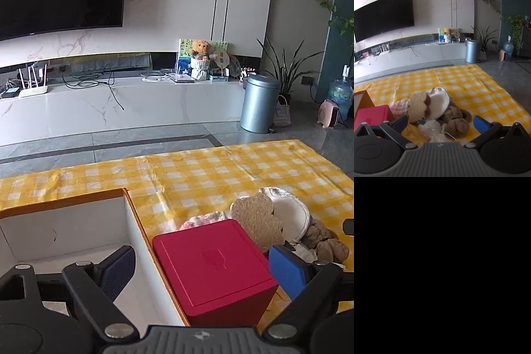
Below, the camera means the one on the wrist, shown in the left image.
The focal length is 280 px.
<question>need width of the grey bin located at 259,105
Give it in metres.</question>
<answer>0.235</answer>
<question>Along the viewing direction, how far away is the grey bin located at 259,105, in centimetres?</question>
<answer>188.7</answer>
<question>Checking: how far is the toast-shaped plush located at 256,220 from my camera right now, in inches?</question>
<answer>18.1</answer>
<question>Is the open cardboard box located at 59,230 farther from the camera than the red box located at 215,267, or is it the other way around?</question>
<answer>open cardboard box</answer>
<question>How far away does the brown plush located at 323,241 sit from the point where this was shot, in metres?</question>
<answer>0.461</answer>
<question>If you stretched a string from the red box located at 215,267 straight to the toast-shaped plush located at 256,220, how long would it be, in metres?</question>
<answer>0.181</answer>
